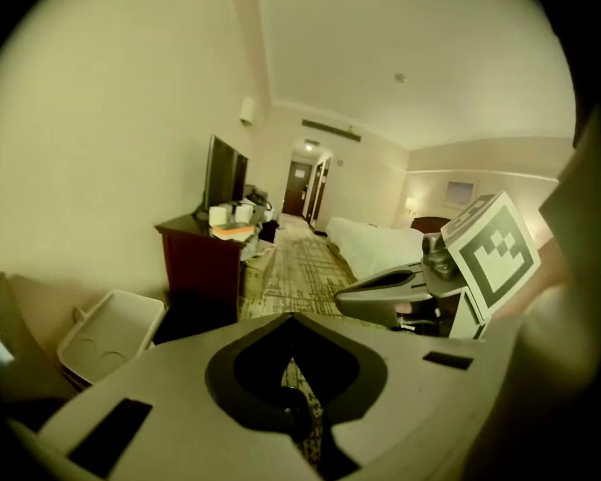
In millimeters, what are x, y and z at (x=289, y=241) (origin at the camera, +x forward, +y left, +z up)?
(2867, 210, -19)

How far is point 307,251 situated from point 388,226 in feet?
8.90

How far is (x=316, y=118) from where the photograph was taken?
2.90 meters

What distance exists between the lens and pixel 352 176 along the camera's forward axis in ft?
11.20

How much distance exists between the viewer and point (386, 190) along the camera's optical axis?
3597 millimetres

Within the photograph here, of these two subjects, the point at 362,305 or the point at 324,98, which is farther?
the point at 324,98

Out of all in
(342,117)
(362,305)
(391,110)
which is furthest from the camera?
(342,117)

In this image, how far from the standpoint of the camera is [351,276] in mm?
1931

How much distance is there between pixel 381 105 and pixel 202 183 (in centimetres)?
330.5

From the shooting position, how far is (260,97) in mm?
1720

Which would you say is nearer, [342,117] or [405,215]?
[342,117]

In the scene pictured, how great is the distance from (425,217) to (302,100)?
145.92 inches

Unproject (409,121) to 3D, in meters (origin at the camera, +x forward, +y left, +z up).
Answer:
(2.230, -2.282, 2.401)

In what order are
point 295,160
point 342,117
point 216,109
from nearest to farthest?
1. point 216,109
2. point 342,117
3. point 295,160

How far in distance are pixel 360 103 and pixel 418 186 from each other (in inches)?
95.28

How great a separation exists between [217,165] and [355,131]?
12.194 ft

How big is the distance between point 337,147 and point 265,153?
5.545 feet

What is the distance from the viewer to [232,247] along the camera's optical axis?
643mm

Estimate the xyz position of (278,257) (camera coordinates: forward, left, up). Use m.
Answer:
(2.125, 0.313, -0.244)

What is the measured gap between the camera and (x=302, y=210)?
5.02m

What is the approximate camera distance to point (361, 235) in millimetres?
1832

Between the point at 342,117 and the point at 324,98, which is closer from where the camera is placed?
the point at 324,98

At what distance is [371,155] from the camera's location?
10.877 ft
